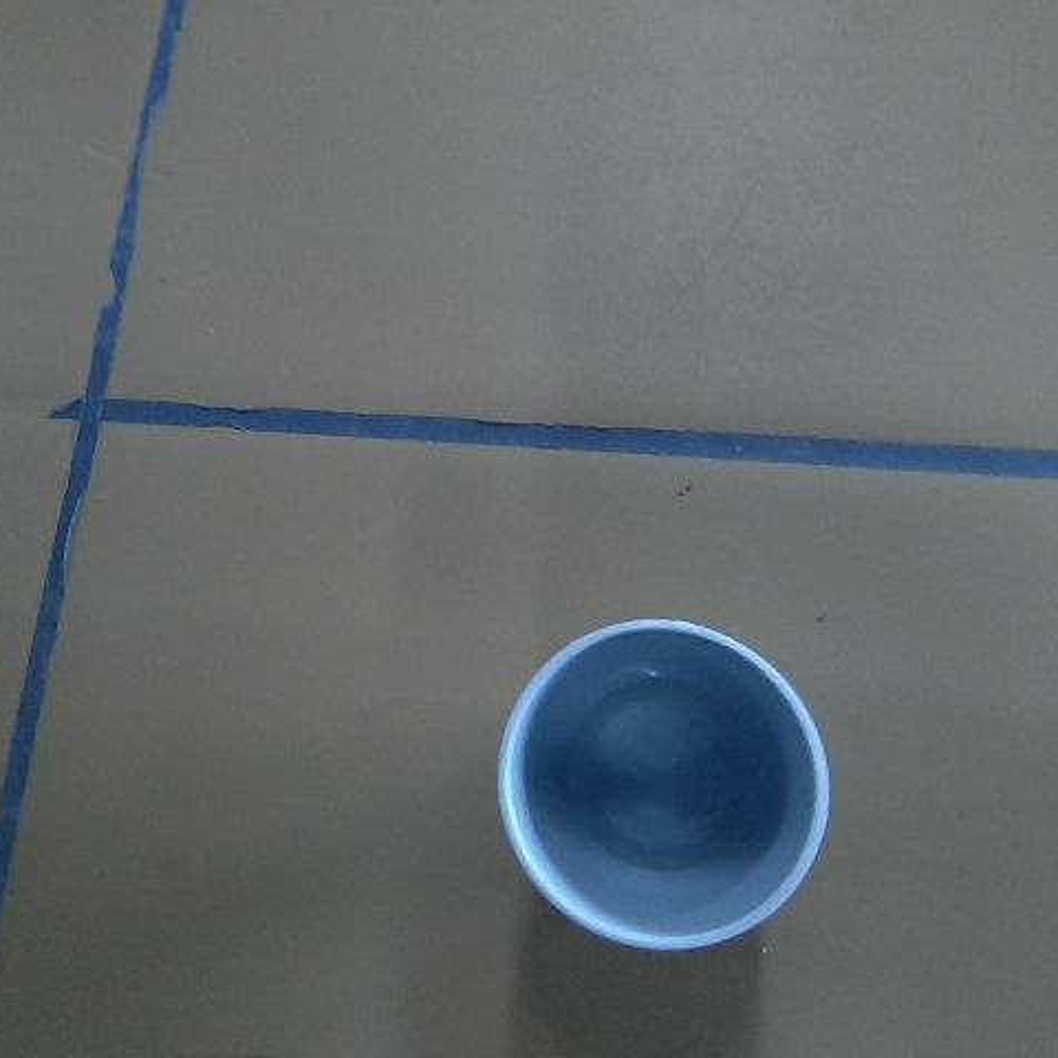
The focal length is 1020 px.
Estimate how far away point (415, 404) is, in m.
0.395
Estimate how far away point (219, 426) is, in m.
0.407
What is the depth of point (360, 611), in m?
0.380
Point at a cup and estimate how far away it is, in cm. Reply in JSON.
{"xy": [664, 770], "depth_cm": 34.7}
